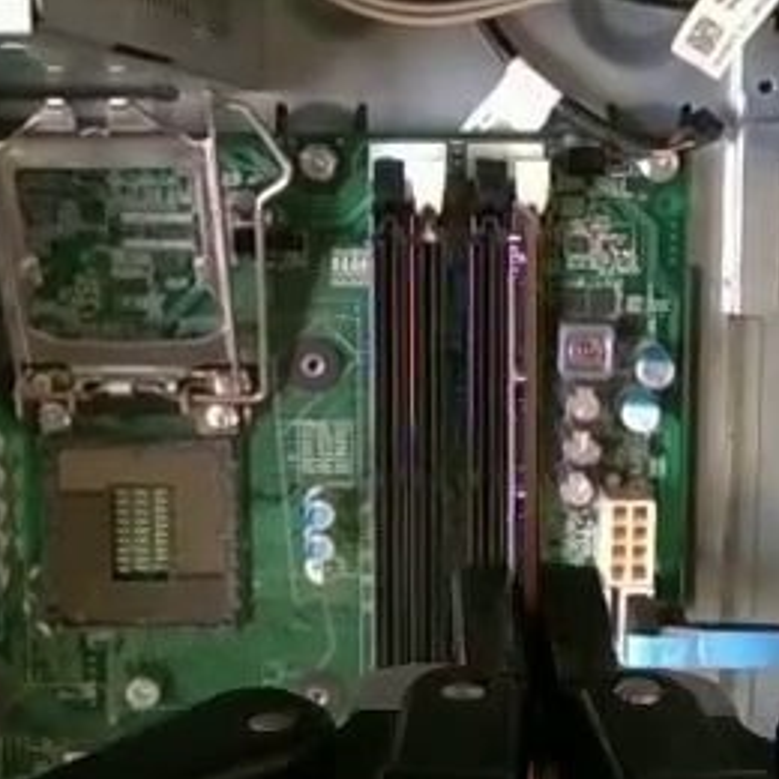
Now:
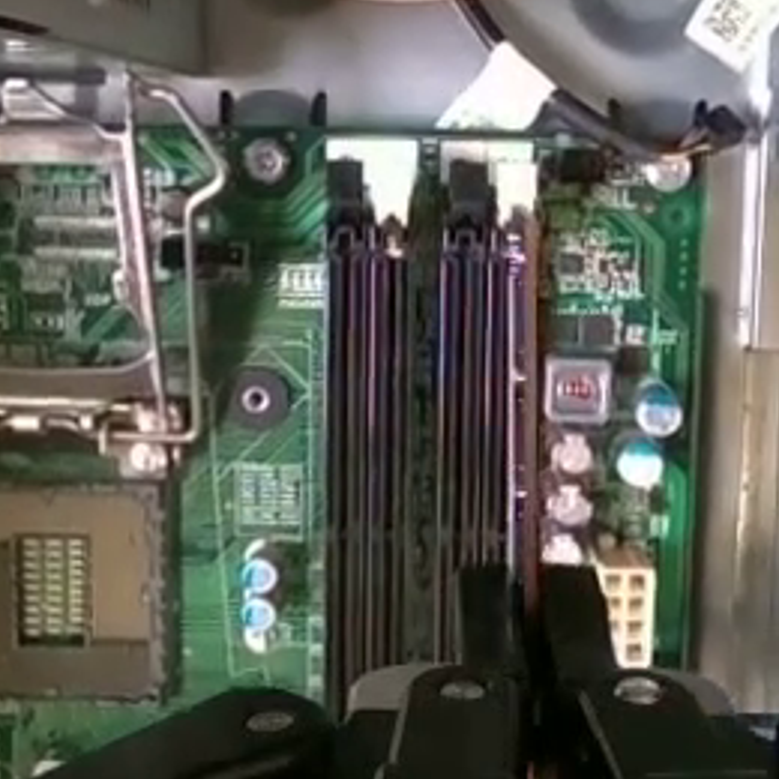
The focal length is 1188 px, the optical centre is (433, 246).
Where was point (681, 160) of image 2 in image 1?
[669, 155]
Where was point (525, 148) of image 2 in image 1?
[537, 147]
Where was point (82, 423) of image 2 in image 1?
[167, 388]
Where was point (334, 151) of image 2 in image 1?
[377, 153]
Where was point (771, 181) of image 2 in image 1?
[746, 170]
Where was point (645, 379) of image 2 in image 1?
[643, 341]
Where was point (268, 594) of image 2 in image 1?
[326, 530]
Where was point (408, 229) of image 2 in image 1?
[442, 217]
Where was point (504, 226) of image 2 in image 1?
[522, 213]
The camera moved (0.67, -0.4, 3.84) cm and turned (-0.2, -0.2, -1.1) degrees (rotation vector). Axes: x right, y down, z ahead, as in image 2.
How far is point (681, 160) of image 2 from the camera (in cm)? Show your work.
Same point in image 1: (669, 155)
Lens distortion: small
Corrected for the turn = (669, 155) rotated by (0.2, 0.2, 1.1) degrees = (675, 155)
Disparity in x = 675 - 681 = -6 px, too small to triangulate
Depth ≈ 21.1 cm
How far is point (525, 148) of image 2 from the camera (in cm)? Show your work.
Same point in image 1: (537, 147)
Lens distortion: small
Corrected for the turn = (537, 147) rotated by (0.2, 0.2, 1.1) degrees = (543, 145)
Disparity in x = 543 - 525 = 18 px
Pixels from centre = 543 - 433 = 110 px
Depth = (focal length × move right - pixels from centre × move ahead) / disparity = (1188 × 0.67 - 110 × 3.84) / 18 = (795.96 - 422.4) / 18 = 373.56 / 18 = 20.8 cm
